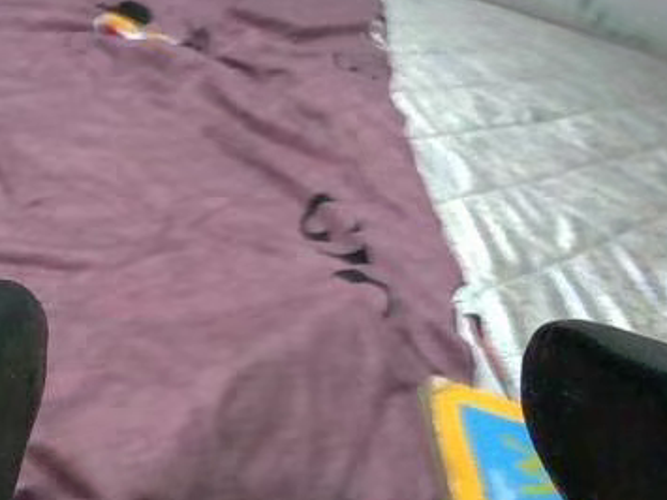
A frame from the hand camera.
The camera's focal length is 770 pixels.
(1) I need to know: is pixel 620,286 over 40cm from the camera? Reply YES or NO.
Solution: YES
